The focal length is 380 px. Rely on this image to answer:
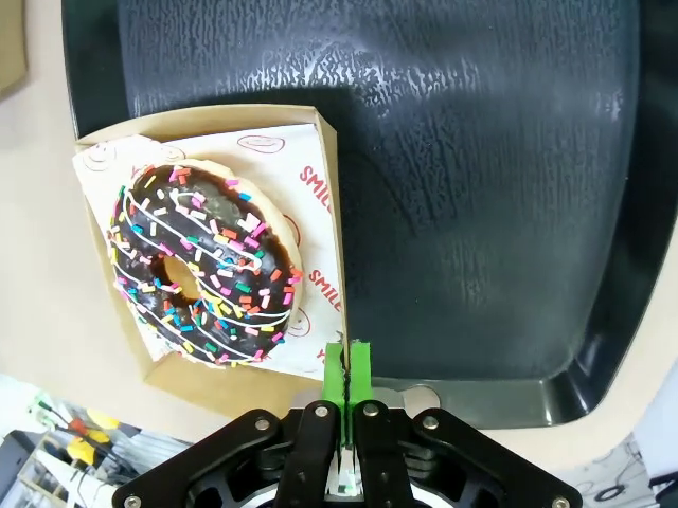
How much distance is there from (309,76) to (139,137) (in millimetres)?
75

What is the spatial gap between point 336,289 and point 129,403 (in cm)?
27.3

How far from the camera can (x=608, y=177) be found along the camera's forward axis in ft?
0.482

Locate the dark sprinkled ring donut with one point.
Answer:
(200, 266)

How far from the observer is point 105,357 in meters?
0.275

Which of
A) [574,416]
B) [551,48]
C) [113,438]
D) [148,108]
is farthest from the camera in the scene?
[113,438]

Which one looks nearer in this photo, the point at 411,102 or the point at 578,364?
the point at 411,102

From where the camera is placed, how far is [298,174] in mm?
134

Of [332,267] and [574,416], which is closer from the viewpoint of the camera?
[332,267]

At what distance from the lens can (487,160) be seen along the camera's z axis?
154 mm

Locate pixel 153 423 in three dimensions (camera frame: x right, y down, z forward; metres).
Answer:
(-0.182, 0.153, 0.313)

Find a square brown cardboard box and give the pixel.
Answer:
(326, 181)

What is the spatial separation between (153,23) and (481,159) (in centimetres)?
16.6

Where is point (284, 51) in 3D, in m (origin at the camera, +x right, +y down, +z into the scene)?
(-0.025, -0.089, 0.144)

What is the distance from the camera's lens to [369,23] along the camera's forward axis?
0.440 feet

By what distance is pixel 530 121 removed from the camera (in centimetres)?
14.3

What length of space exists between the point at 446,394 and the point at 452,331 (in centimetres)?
4.5

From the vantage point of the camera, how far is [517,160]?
0.152 m

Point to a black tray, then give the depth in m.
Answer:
[477,211], 0.166 m

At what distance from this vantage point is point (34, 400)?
0.571 meters
